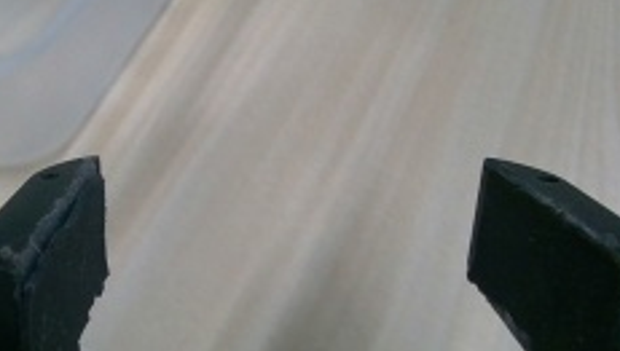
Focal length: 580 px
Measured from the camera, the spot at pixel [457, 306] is 6.2 inches away.
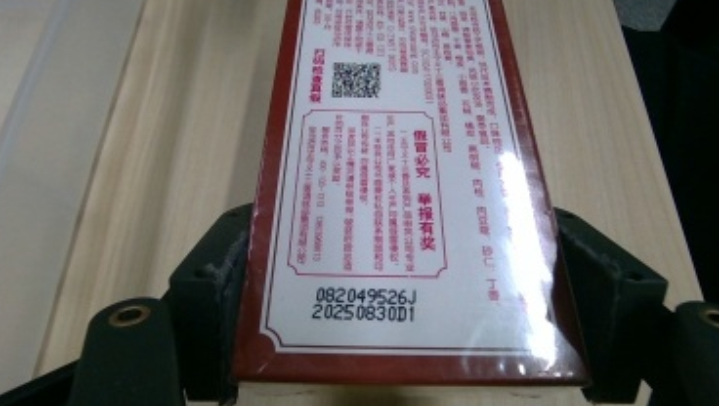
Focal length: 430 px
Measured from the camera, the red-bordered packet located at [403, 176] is 3.3 inches away.
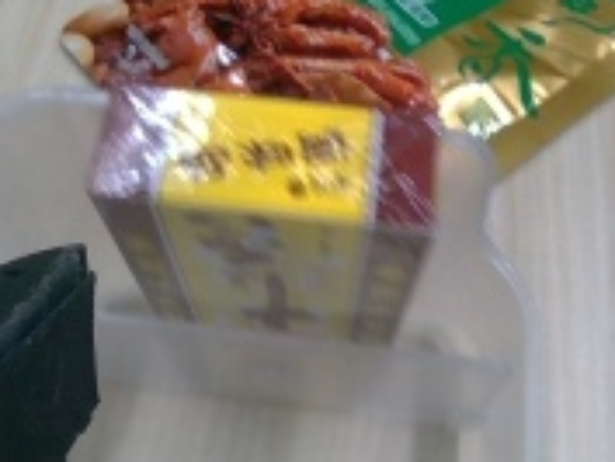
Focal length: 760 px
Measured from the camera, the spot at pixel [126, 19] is 11.8 inches away.
